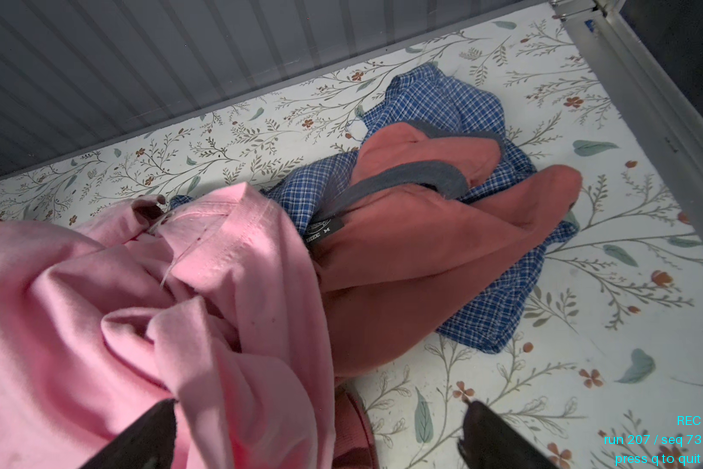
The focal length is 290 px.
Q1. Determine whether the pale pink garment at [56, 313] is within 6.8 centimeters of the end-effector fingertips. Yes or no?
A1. no

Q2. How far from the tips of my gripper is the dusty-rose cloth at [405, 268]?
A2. 12.3 centimeters

